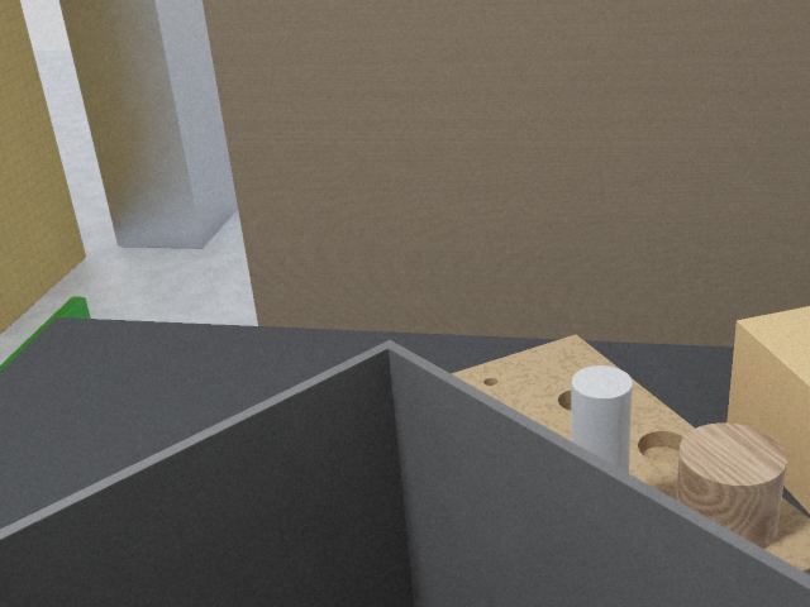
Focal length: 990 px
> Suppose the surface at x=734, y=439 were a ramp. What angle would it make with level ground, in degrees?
0 degrees.
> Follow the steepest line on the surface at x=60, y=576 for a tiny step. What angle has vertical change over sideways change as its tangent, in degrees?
90 degrees.
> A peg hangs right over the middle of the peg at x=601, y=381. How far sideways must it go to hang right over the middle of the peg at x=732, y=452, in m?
0.05 meters.
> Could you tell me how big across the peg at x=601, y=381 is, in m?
0.02 meters.
